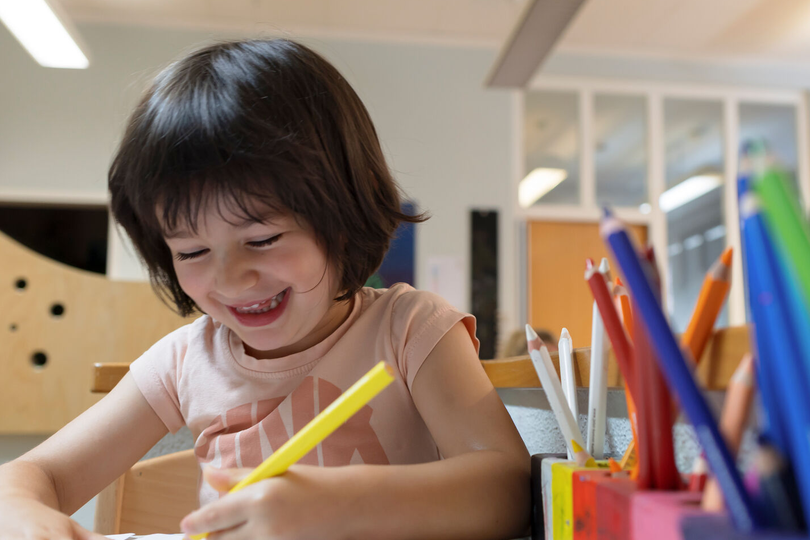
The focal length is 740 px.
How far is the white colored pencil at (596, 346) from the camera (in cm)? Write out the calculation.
Opposite edges: (596, 265), (597, 458)
True size parallel to the image plane ~ 12.3 cm
Size in pixels = sqrt((597 - 596)**2 + (458 - 265)**2) = 193 px
Distance = focal length * true size / size in pixels = 740 * 12.3 / 193 = 47.2 cm
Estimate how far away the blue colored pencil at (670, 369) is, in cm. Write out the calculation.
Opposite edges: (603, 211), (753, 530)
True size parallel to the image plane ~ 12.1 cm
Size in pixels = sqrt((753 - 603)**2 + (530 - 211)**2) = 353 px
Distance = focal length * true size / size in pixels = 740 * 12.1 / 353 = 25.4 cm
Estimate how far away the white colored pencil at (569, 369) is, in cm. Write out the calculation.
Opposite edges: (565, 328), (573, 417)
True size parallel to the image plane ~ 6.6 cm
Size in pixels = sqrt((573 - 565)**2 + (417 - 328)**2) = 89 px
Distance = focal length * true size / size in pixels = 740 * 6.6 / 89 = 54.9 cm
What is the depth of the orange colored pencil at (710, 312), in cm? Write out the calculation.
Opposite edges: (731, 247), (690, 355)
True size parallel to the image plane ~ 5.4 cm
Size in pixels = sqrt((731 - 690)**2 + (355 - 247)**2) = 116 px
Distance = focal length * true size / size in pixels = 740 * 5.4 / 116 = 34.4 cm
